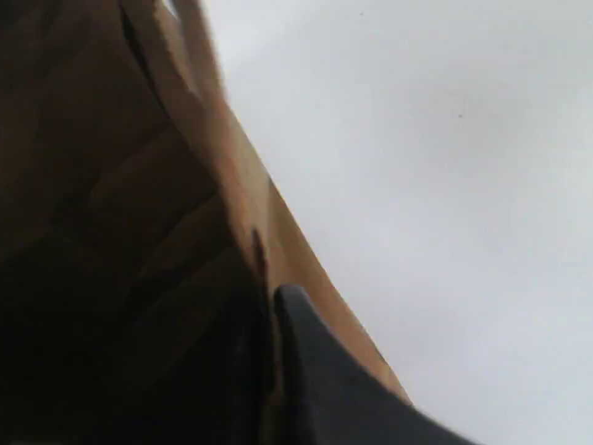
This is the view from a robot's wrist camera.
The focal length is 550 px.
What's farther from the viewpoint: pixel 524,399 or pixel 588,20? Answer: pixel 588,20
I want to know how far pixel 360,369 is from pixel 524,399. Answer in cm. A rough figure will do. Just the number. Answer: 24
what's the real distance pixel 458,275 to pixel 553,176
Answer in cm. A rough figure will do. Just the number. Answer: 8
What distance separates pixel 553,176 from the camera, in cm? A rough figure will do. Just the number. Answer: 33
Which is farther away in this picture, pixel 448,285 or pixel 360,369? Answer: pixel 448,285
Tell me the distance from the camera to pixel 458,275. Answer in cm. A rough figure will do. Just the number. Answer: 32
How far off is pixel 499,366 from whoever took this picture, in cm? A rough figure will do. Just the number. Answer: 30
